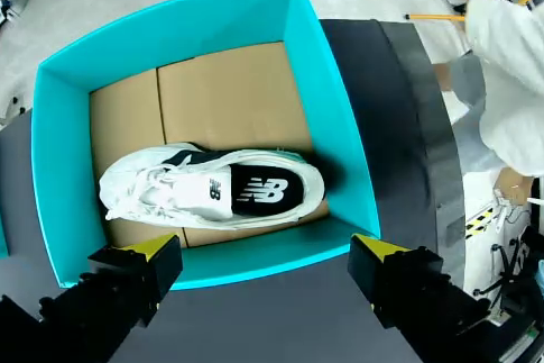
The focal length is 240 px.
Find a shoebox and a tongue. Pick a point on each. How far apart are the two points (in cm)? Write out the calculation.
Shoebox: pixel (228, 66), depth ≈ 34.2 cm
Tongue: pixel (202, 194), depth ≈ 22.8 cm
Offset across the image ≈ 17.3 cm
Depth offset = 34.2 - 22.8 = 11.4 cm
Distance = sqrt(offset across the image^2 + depth offset^2) = sqrt(17.3^2 + 11.4^2) = 20.7 cm
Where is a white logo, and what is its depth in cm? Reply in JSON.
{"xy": [265, 192], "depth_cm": 27.8}
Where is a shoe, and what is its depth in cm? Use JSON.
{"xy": [177, 184], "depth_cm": 23.2}
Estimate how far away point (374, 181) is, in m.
0.340
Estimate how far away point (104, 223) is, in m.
0.306
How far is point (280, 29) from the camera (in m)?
0.318
